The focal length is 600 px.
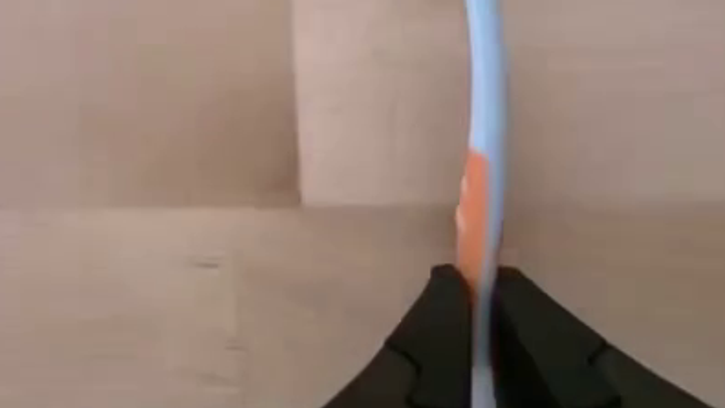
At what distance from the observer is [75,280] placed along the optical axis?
0.137 m

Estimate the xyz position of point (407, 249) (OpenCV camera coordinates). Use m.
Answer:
(0.009, 0.009, 0.119)

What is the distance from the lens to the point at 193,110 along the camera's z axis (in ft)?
0.411

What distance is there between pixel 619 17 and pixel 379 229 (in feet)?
0.201

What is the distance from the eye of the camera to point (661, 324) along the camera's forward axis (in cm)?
11.0

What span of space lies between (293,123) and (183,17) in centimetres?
3.1

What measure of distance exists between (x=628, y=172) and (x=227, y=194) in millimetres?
80

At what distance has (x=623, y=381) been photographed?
0.205 feet

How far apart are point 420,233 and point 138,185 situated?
0.198ft

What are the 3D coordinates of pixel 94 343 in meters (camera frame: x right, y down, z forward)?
(-0.058, 0.031, 0.138)

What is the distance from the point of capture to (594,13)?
0.347 ft

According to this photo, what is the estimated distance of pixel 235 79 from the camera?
0.122 meters

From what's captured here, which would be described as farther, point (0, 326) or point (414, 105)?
point (0, 326)

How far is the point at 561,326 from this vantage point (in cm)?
7.8

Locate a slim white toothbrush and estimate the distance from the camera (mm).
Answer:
(480, 72), 110 mm

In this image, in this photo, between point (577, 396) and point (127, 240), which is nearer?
point (577, 396)

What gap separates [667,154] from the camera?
0.106 meters

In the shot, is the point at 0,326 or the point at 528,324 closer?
the point at 528,324
